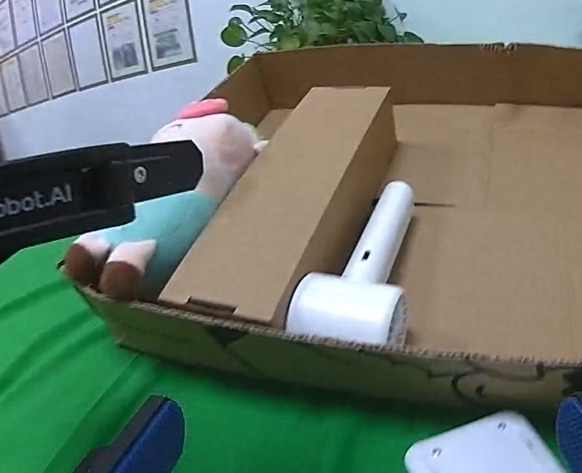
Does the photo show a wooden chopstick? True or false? false
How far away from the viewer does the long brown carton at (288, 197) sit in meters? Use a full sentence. From the lens, the long brown carton at (288, 197) is about 0.300 metres away.
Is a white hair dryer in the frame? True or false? true
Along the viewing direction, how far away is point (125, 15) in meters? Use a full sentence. The distance between the lens and point (125, 15) is 1.571 metres.
